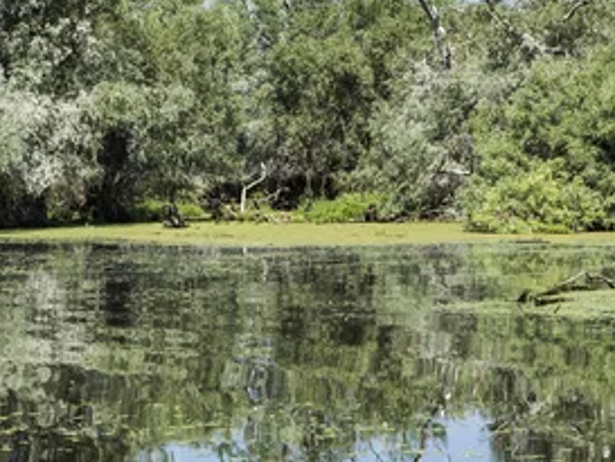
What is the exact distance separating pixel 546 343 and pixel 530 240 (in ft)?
72.0

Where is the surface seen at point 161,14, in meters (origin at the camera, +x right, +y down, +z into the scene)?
(-6.50, -9.60, 67.93)

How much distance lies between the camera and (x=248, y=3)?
236ft

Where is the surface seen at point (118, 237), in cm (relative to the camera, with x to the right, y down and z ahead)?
(-579, 21, 4698)

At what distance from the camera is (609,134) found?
44097 millimetres

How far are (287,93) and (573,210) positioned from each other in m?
19.5

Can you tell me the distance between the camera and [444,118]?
51.2 meters

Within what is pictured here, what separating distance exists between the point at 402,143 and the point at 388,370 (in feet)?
107

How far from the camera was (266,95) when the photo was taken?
62108 mm

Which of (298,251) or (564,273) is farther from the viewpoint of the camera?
(298,251)

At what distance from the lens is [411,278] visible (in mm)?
32635

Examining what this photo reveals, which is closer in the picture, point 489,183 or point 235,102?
point 489,183

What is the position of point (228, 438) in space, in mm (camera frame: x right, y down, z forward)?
(-763, 2002, 14918)

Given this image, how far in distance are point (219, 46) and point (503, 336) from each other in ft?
137

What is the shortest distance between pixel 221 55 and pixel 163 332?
40031mm

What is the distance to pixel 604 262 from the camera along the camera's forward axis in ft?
113

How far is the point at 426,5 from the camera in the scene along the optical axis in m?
58.6

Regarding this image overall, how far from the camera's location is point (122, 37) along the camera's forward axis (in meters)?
58.3

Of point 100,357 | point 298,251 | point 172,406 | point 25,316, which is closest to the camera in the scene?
point 172,406

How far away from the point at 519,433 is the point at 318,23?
167 ft

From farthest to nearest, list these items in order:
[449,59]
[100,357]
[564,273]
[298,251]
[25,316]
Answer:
1. [449,59]
2. [298,251]
3. [564,273]
4. [25,316]
5. [100,357]

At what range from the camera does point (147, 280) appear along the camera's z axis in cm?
3215
